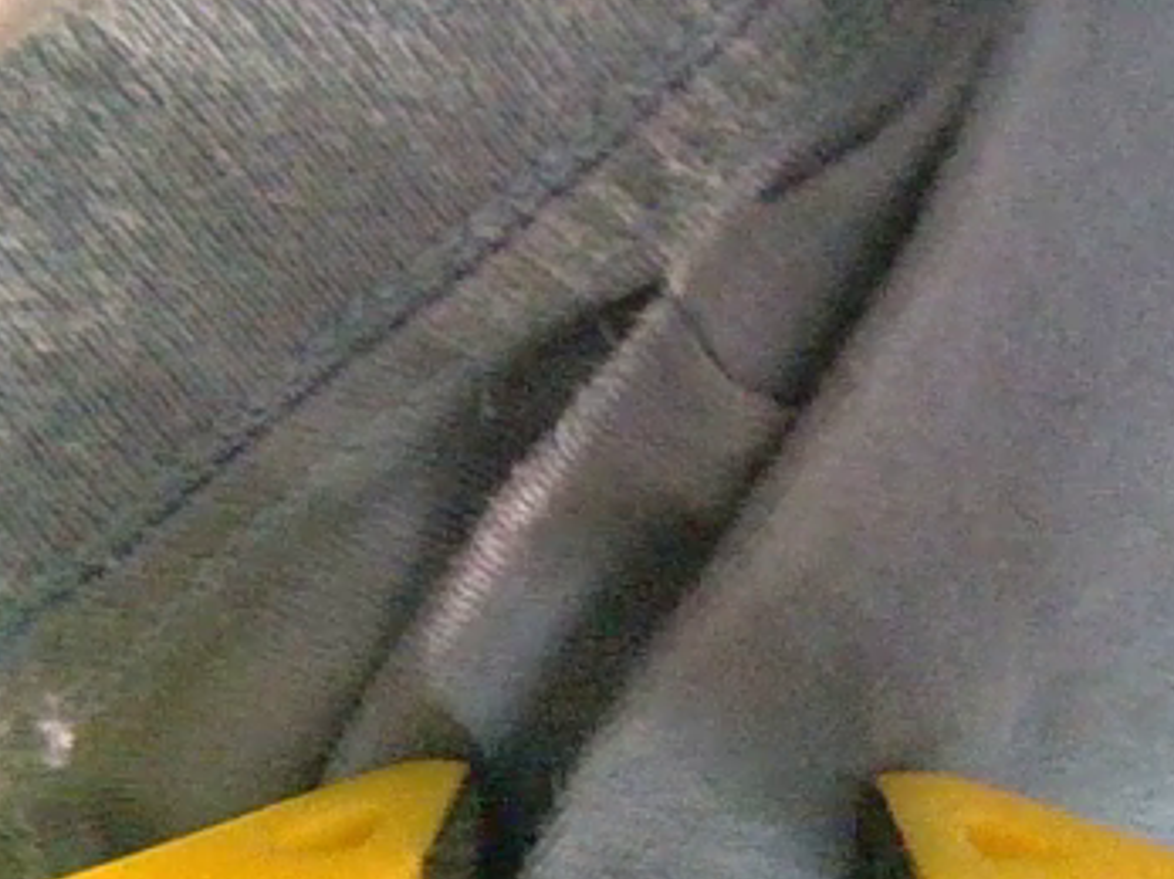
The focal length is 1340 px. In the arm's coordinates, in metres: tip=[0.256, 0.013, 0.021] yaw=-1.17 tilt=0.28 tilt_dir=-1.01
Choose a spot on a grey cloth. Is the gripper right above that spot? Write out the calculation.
Grey cloth: pixel (1165, 387)
Going straight down, the gripper lands at: (675, 834)
Offset right in the image ≈ 0.036 m
Offset up in the image ≈ 0.029 m
Image right, in the arm's axes = (cos(yaw), sin(yaw)) = (cos(-1.17), sin(-1.17)) = (0.390, -0.921)
Image up, in the arm's axes = (-sin(yaw), cos(yaw)) = (0.921, 0.390)
Move = offset right × image right + offset up × image up = 0.036 × (0.390, -0.921) + 0.029 × (0.921, 0.390) = (0.041, -0.022) m
New position = tip + move = (0.256, 0.013) + (0.041, -0.022) = (0.297, -0.009) m
Length of the move = √(0.041² + (-0.022)²) = 0.047 m
Lined up (within 0.02 m)? 0.047 ≥ 0.02, so no
